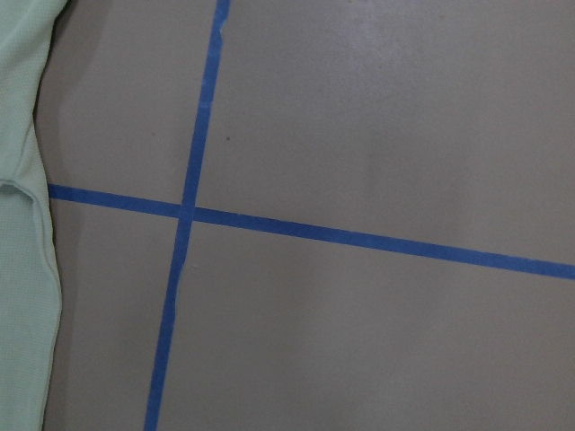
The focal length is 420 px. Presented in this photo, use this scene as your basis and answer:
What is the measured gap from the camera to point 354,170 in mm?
297

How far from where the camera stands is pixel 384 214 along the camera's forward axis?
29.6cm

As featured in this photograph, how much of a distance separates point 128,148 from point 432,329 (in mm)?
254

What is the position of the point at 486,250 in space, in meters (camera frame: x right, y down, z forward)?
(0.140, 0.025, 0.294)

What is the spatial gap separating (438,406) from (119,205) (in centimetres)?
27.0

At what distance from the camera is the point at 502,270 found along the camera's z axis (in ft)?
0.962

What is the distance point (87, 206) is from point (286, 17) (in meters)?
0.199

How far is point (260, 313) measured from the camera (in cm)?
29.8

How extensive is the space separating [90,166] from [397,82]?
230mm

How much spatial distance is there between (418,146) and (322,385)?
0.183 m

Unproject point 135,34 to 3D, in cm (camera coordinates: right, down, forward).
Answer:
(-11.2, -13.1, 30.3)

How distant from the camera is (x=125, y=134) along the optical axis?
302mm

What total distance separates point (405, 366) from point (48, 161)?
29.8 cm

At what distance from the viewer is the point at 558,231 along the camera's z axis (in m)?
0.292

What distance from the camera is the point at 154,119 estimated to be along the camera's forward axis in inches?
11.87

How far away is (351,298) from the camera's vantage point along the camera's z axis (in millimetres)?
296

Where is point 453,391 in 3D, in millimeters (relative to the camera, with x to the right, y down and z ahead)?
(116, 125, 294)

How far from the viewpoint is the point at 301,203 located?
11.71 inches
